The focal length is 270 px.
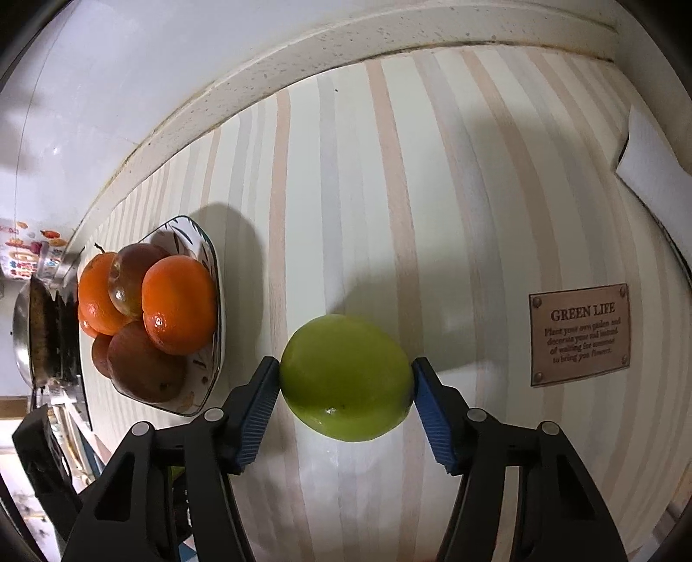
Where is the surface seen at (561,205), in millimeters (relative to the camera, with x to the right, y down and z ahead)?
(122, -49, 107)

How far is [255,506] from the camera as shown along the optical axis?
0.165m

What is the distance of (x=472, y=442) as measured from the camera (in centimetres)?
6.2

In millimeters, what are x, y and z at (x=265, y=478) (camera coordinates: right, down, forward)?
(-59, 140, 162)

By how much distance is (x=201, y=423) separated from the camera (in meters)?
0.066

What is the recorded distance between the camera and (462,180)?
0.130m

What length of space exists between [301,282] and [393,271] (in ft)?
0.186

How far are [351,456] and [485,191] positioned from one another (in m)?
0.172

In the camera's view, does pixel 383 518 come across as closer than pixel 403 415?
No

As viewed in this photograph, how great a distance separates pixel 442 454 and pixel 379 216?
0.123m

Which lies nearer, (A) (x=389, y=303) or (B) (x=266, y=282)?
(A) (x=389, y=303)

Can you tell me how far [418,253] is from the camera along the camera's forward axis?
13.8 centimetres

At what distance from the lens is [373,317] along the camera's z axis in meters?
0.144

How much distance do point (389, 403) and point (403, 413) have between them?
0.011 meters

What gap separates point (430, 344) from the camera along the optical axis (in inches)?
5.17

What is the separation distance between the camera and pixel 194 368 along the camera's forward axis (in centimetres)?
18.2

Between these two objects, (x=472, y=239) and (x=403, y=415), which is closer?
(x=403, y=415)

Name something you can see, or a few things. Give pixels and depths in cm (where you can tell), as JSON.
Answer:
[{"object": "white cloth", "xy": [658, 169]}, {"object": "plate", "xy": [208, 255], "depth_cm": 16.1}]
